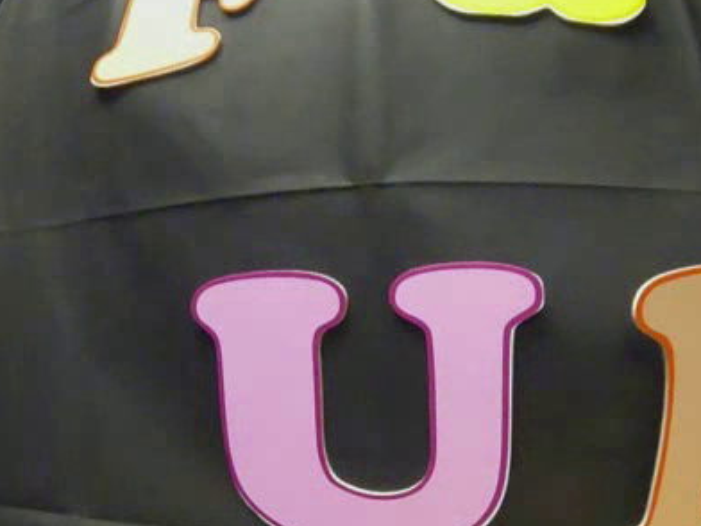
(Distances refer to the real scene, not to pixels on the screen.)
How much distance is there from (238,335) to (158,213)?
166 millimetres

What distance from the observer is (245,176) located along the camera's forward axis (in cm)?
53.2

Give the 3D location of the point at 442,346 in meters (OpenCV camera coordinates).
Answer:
(0.077, 0.077, 0.460)

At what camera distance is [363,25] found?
1.785 feet

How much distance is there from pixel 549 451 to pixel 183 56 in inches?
23.35

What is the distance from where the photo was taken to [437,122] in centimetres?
50.3

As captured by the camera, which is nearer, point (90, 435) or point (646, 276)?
point (646, 276)

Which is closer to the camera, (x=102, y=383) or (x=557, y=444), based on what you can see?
(x=557, y=444)

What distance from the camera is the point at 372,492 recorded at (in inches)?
18.00

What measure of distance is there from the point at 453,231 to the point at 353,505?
0.29 meters

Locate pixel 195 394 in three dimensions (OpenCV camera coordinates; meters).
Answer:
(-0.147, 0.136, 0.503)

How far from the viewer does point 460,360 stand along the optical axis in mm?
455

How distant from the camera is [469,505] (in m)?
0.43

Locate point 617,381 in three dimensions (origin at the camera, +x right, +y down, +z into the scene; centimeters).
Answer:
(22.2, 10.5, 42.1)

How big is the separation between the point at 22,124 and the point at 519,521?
2.442ft

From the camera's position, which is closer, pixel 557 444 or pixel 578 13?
pixel 557 444

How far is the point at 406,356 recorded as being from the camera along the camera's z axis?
47.0 centimetres

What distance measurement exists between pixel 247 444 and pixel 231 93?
0.40m

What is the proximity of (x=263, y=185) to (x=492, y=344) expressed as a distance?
26.5cm

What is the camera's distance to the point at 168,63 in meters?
0.59

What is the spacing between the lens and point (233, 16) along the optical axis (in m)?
0.59
